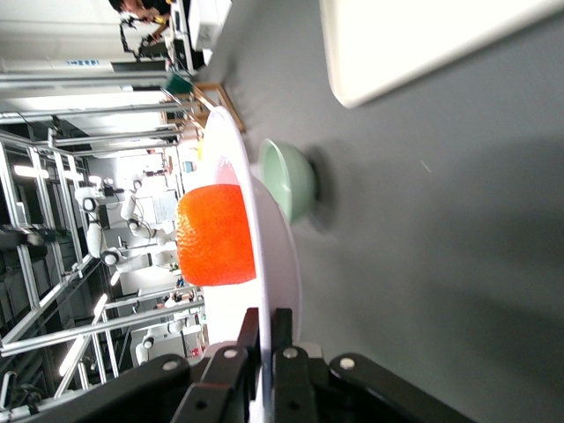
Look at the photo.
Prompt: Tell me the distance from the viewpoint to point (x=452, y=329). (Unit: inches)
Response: 11.5 inches.

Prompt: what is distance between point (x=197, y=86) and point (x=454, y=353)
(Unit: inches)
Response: 40.5 inches.

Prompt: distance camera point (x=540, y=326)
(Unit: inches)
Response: 8.6 inches.

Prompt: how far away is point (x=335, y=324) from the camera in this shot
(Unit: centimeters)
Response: 53.0 centimeters.

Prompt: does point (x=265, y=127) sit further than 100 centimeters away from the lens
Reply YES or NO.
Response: NO.

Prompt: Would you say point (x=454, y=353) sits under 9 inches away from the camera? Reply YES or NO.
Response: NO.

